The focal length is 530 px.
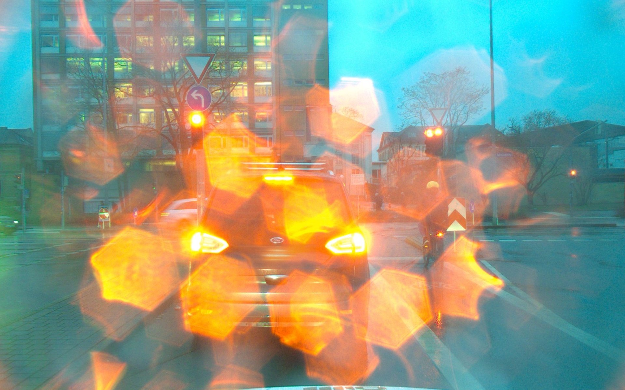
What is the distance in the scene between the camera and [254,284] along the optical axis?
15.2 ft

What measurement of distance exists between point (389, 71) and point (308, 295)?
11962 mm

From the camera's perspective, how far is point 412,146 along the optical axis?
41.5 feet

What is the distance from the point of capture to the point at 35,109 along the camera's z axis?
76.2 metres

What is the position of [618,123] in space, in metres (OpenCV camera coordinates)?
(40.53, -8.76, 70.87)

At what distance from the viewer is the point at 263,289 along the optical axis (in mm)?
4623

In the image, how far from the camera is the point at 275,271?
465 cm

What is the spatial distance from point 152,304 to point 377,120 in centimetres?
1054

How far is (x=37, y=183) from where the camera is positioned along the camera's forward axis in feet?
212

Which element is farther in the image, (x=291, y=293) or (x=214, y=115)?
(x=214, y=115)

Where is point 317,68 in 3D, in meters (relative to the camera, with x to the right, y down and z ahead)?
(0.00, -2.86, 12.77)

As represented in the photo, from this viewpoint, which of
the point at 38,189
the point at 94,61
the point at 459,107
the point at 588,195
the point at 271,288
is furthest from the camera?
the point at 38,189

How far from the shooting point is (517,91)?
12.0 meters

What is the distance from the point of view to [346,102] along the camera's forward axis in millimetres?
15886

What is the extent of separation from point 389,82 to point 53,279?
20.7 meters

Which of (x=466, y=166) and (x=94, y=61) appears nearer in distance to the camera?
(x=94, y=61)

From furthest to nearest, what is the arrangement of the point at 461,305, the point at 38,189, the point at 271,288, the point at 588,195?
the point at 38,189 > the point at 588,195 > the point at 461,305 > the point at 271,288

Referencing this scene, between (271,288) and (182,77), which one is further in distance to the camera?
(182,77)

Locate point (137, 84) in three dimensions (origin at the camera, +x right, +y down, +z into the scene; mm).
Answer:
(-4166, -2376, 12170)

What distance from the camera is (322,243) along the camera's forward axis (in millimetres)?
4708

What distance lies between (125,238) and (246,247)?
2613cm

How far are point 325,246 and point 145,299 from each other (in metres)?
3.27

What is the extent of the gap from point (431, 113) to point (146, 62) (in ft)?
26.6
